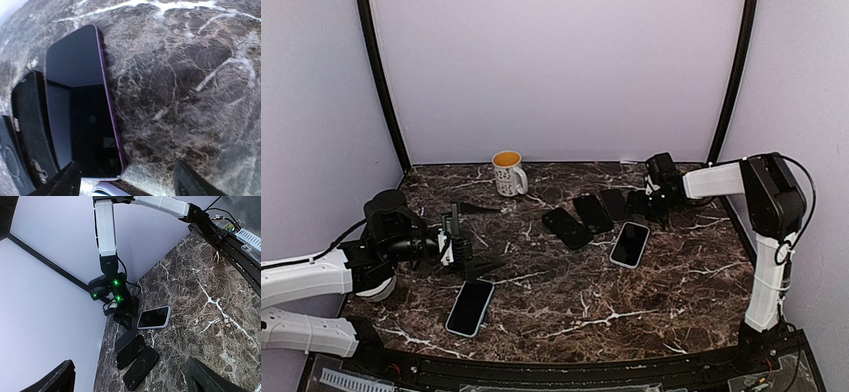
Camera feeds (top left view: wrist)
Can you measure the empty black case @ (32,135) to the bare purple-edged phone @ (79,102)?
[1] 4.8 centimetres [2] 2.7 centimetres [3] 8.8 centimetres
[3]
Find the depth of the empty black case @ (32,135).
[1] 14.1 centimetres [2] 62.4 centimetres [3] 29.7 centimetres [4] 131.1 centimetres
[1]
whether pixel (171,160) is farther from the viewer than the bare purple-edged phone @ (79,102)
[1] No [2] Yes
[1]
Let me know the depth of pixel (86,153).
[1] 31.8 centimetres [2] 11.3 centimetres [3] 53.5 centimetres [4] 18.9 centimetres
[2]
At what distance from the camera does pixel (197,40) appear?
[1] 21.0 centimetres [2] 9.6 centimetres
[2]
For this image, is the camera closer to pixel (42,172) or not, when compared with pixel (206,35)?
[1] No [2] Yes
[1]
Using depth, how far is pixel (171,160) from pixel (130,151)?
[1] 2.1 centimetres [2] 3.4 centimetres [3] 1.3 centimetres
[2]
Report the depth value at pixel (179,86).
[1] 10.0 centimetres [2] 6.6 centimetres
[1]
